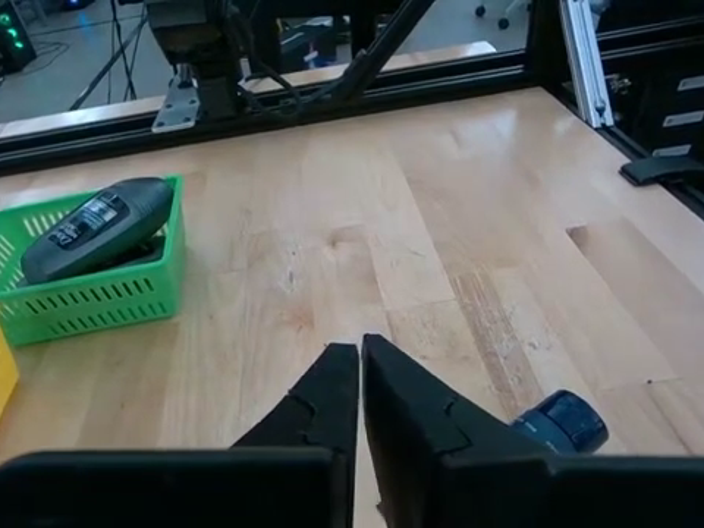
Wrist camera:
distance camera point 119,144
Tell me briefly.
=> The z-distance from the camera to point 119,144 is 51.5 centimeters.
How much distance separates the camera from point 235,371? Tell me briefly.
=> Point 235,371 lies at roughly 28.3 centimeters from the camera.
Who's closer to the camera, point 577,197 or point 145,305? Tell me briefly.
=> Out of point 577,197 and point 145,305, closest to the camera is point 145,305.
Tell me the distance from the viewpoint to point 291,211. Tell me briefly.
=> The distance between the lens and point 291,211 is 40.6 centimeters.
What's the camera's distance to point 349,277? Tell me briefly.
=> Point 349,277 sits 33.7 centimeters from the camera.
Find the real distance, not the image one, between point 451,426 and point 349,277. Tell me briefly.
=> The actual distance between point 451,426 and point 349,277 is close to 27.1 centimeters.
Check: point 451,426 nearer than 10 centimeters to camera? Reply YES or NO.
=> YES.
Work out how far point 119,144 is from point 235,371. Tell me briefly.
=> From point 119,144 to point 235,371 it is 36.2 centimeters.
